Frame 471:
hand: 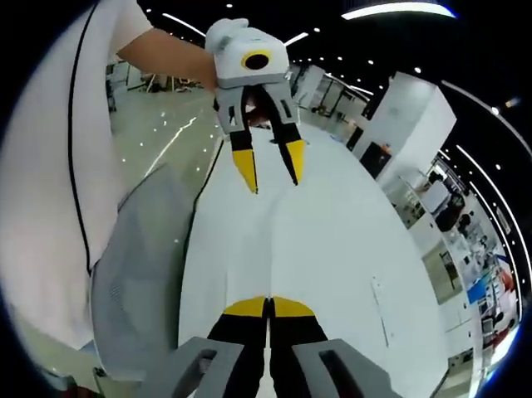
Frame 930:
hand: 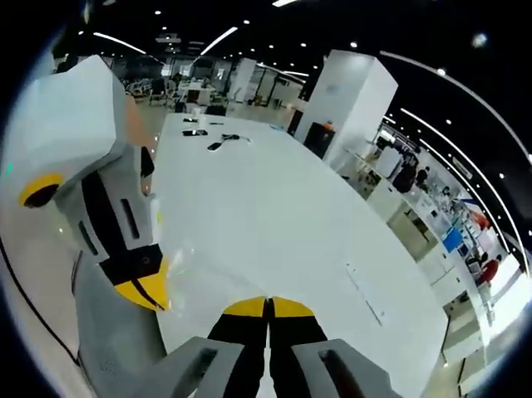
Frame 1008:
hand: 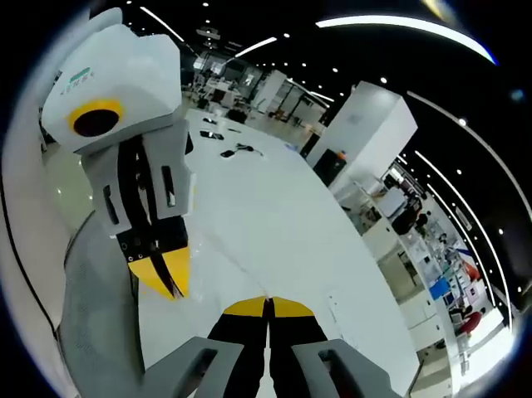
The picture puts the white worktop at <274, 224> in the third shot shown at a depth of 0.703 metres.
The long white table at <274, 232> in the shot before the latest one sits 0.570 metres from the camera.
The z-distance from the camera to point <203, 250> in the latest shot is 0.458 metres.
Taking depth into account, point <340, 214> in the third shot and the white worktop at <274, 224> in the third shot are 0.651 metres apart.
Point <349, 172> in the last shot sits 2.623 metres from the camera.
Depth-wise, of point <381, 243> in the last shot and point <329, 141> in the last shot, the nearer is point <381, 243> in the last shot.
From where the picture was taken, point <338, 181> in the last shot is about 2.703 metres away.
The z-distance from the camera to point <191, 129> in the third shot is 0.960 metres.
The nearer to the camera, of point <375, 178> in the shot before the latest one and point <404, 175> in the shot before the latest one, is point <404, 175> in the shot before the latest one.
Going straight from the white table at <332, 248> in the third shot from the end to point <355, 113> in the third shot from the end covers 6.292 metres.
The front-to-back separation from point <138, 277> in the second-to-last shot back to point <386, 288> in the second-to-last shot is 0.430 metres.
